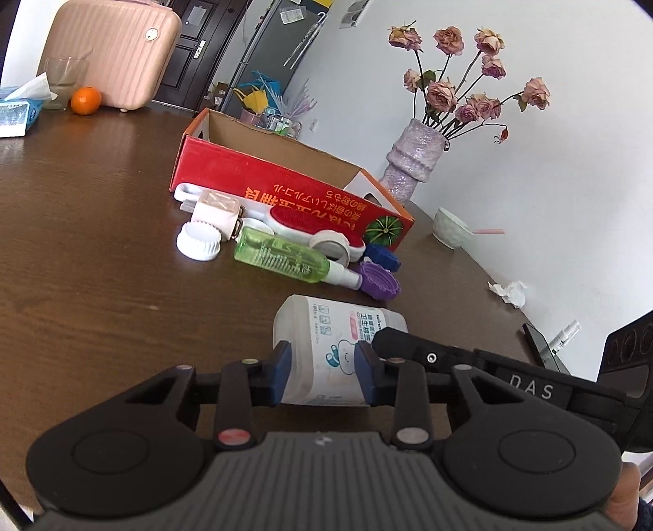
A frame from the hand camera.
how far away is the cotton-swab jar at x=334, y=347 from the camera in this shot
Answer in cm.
14.7 cm from the camera.
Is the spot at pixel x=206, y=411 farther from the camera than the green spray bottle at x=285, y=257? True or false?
false
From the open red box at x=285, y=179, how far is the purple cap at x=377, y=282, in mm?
About 155 mm.
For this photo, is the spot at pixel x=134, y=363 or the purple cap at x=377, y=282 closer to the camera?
The spot at pixel x=134, y=363, I think.
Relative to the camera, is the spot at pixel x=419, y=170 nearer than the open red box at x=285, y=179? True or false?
false
